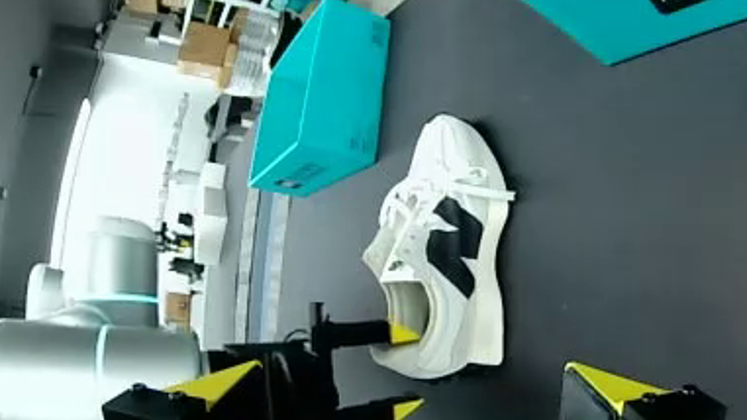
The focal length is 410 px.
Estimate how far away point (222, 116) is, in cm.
357.8
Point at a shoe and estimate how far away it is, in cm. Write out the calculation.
Position in the image: (430, 256)
Endpoints: (372, 243), (495, 251)
Span in pixels = √((495 - 372)² + (251 - 243)²) = 123 px
Physical span ≈ 12.5 cm
Distance = focal length × physical span / span in pixels = 410 × 12.5 / 123 = 41.7 cm
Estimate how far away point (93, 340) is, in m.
0.216
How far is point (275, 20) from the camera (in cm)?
283.6
